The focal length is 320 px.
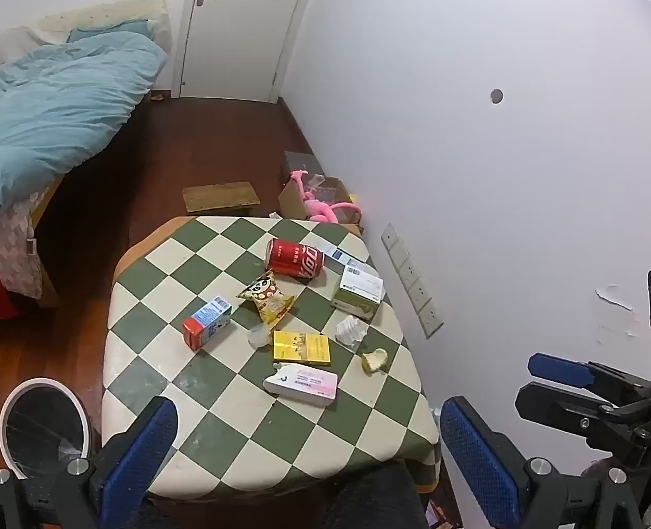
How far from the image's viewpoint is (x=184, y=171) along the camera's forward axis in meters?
1.51

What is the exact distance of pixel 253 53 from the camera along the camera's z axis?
215.4 cm

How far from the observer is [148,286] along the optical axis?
52.7 centimetres

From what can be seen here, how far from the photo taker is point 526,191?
2.151ft

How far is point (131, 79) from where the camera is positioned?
116.0 centimetres

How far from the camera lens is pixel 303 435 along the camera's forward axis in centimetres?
43.9

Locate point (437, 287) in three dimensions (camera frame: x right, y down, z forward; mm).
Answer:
(347, 66, 944)

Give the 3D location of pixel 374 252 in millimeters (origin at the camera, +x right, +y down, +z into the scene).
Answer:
(196, -49, 1263)

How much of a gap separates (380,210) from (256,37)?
1956 millimetres

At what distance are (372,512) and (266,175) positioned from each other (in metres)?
1.64

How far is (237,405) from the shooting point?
0.44m

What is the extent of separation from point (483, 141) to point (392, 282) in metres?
0.60

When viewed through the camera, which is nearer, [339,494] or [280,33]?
[339,494]

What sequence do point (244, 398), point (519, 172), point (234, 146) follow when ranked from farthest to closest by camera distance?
point (234, 146)
point (519, 172)
point (244, 398)

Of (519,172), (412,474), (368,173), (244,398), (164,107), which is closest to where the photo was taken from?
(244,398)

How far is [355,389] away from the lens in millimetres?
522

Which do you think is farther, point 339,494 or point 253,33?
point 253,33

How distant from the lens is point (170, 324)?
49.3cm

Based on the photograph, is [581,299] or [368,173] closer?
[581,299]

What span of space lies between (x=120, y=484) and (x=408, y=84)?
1286mm

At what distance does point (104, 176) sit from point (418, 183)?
1.47 meters

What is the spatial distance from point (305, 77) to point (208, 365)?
2.14 meters

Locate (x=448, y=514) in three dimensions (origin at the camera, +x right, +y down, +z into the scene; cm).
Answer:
(39.0, 73.2, 68.9)
